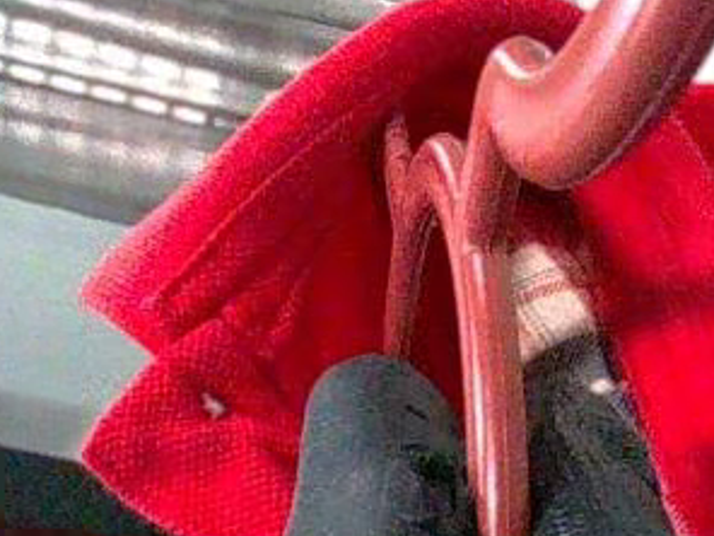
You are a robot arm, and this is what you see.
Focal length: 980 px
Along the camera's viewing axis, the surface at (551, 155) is 6.3 centimeters out.
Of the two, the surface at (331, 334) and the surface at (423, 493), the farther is the surface at (331, 334).
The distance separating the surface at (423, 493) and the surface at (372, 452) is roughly 0.6 centimeters.
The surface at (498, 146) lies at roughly 7.0 centimeters from the camera.
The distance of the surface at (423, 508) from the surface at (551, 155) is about 2.6 centimeters.
